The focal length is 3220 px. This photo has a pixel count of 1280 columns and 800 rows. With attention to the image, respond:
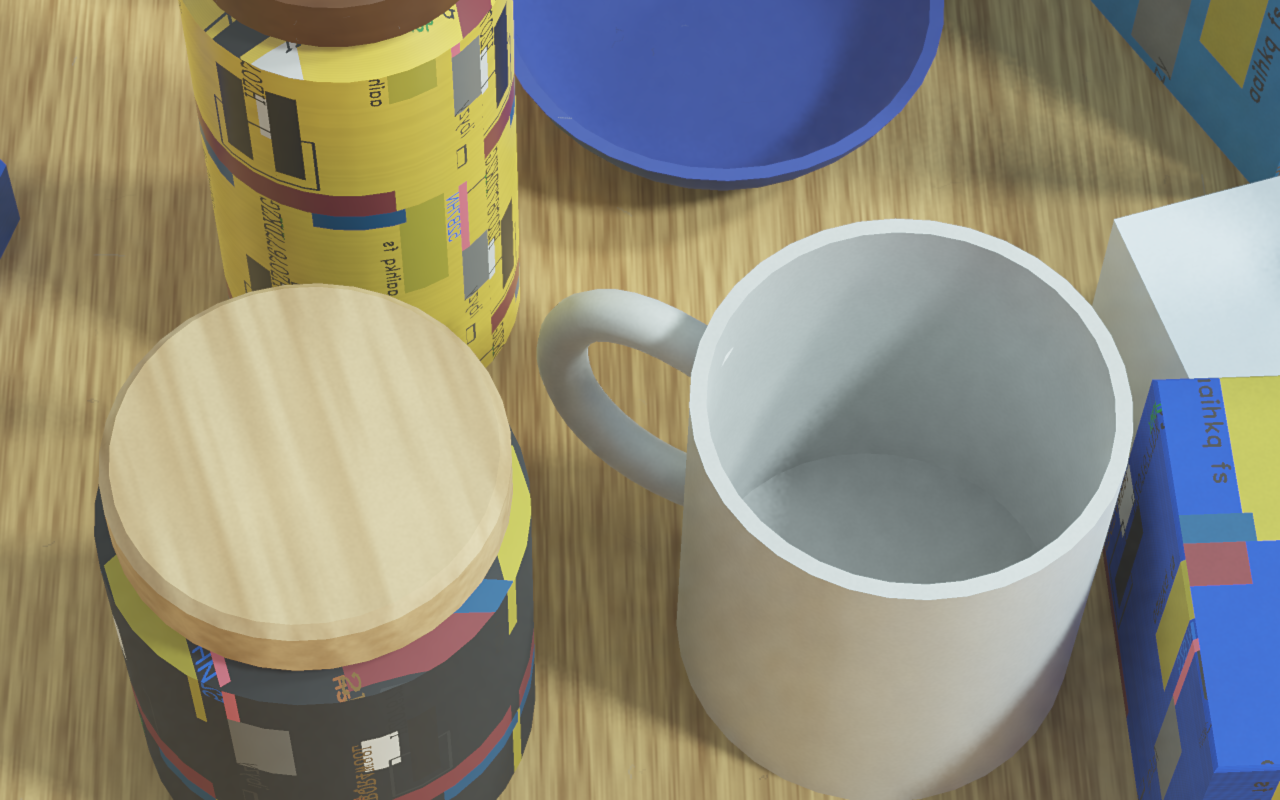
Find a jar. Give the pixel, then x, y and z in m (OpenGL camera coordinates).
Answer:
[320, 554], at (-0.053, -0.026, -0.539)

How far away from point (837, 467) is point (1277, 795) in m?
0.130

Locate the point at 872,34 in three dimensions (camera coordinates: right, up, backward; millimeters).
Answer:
(51, 80, -709)

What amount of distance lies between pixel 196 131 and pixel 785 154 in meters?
0.129

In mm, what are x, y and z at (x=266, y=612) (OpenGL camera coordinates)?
(-62, -35, -533)

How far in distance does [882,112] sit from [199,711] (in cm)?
20.7

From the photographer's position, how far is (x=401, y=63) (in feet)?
1.860

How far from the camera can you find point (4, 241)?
688 mm

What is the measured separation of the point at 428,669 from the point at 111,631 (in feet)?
0.382

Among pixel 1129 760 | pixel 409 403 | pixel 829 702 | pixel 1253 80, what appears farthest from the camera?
pixel 1253 80

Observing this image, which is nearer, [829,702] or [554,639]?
[829,702]

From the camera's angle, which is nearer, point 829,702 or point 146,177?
point 829,702

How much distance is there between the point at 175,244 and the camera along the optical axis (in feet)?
2.268

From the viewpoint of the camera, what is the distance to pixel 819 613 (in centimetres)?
56.7

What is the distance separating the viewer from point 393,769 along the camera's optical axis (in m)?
0.575

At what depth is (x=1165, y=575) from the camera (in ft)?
1.947

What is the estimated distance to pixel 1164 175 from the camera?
70.5 cm

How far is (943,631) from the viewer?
565mm
